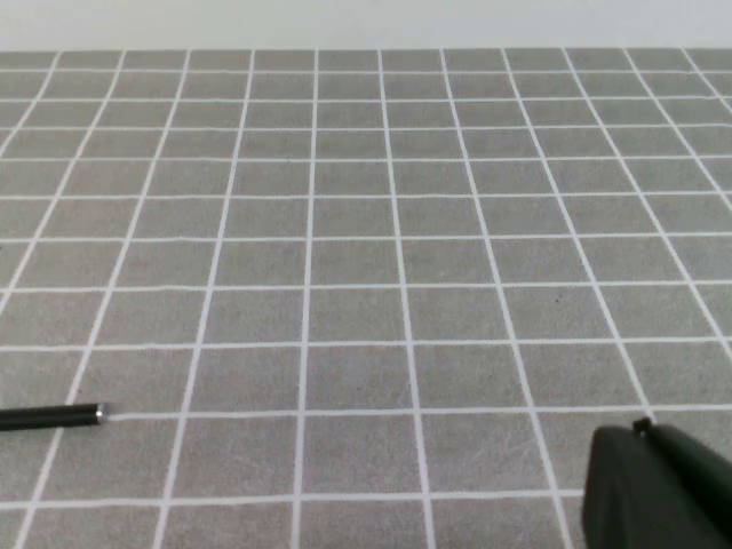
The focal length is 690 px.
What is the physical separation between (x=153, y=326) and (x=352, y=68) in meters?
0.288

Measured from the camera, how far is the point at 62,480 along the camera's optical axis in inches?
9.41

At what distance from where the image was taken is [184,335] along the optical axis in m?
0.294

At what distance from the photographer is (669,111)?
0.465 meters

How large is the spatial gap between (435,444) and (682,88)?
0.345m

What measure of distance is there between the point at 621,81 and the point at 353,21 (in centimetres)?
19.2

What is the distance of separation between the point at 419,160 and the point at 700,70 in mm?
229

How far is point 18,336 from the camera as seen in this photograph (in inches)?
11.35

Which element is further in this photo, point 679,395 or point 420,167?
point 420,167

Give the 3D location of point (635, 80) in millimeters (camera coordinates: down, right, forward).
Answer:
(-144, 187, 481)

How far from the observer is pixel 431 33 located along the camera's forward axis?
1.663 ft

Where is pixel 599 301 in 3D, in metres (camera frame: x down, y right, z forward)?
(0.006, 0.111, 0.328)

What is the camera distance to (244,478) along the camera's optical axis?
0.243 m

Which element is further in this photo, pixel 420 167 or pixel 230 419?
pixel 420 167

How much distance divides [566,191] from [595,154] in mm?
49

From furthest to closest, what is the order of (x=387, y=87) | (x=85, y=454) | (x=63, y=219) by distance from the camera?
(x=387, y=87) > (x=63, y=219) > (x=85, y=454)

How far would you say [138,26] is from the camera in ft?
1.622

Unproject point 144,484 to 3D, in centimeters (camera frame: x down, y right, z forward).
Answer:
(6.7, -7.5, 23.9)

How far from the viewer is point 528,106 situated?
475 mm

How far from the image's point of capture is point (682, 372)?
0.966 ft

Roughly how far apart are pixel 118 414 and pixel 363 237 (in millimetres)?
153

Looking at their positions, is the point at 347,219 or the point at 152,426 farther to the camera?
the point at 347,219

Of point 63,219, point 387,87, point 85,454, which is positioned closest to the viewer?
point 85,454
